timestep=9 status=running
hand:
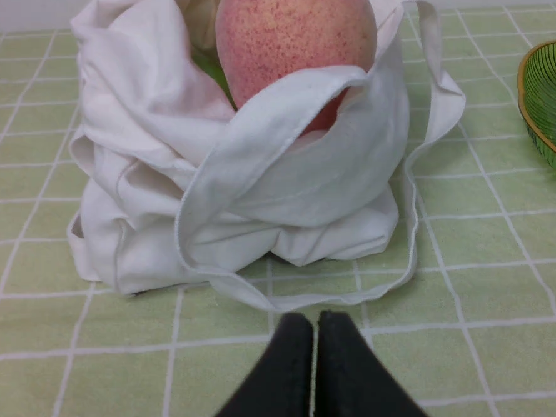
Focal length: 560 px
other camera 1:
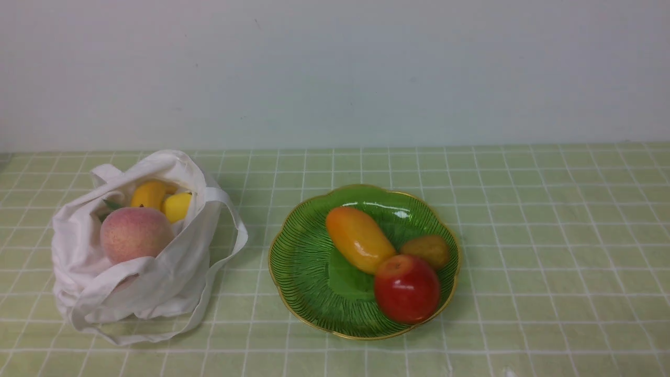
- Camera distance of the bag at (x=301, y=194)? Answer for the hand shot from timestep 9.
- 0.245 m
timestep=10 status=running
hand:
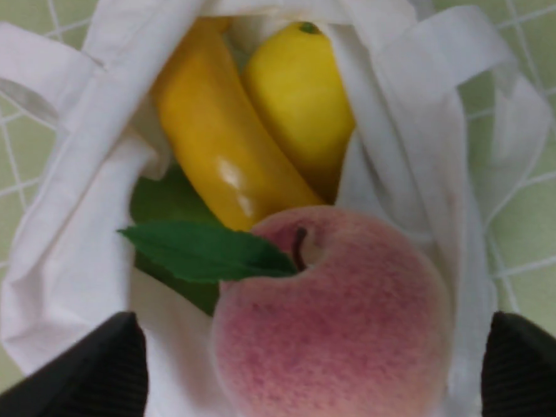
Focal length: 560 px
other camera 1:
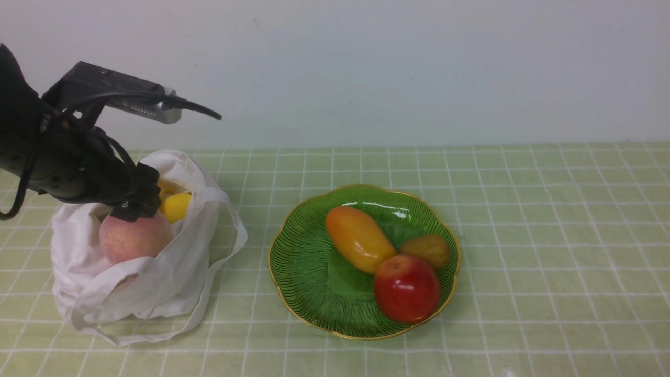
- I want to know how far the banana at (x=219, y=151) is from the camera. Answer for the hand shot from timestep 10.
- 0.212 m
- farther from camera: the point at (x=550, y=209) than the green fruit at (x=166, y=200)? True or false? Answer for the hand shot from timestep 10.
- true
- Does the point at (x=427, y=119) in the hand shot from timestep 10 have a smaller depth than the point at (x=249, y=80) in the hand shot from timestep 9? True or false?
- true
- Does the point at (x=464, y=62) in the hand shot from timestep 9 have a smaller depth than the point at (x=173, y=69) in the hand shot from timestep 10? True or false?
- false
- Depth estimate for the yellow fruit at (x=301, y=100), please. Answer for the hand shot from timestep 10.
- 0.229 m
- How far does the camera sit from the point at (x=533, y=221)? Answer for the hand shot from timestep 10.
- 0.274 m
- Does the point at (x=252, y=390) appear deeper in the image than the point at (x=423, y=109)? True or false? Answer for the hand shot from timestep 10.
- false
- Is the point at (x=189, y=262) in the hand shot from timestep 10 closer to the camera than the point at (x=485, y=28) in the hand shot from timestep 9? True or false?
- true
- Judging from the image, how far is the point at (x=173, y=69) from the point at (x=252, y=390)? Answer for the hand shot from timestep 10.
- 0.122 m
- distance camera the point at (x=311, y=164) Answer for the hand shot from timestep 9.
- 0.236 m
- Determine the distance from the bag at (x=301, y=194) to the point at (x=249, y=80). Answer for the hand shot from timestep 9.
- 0.053 m
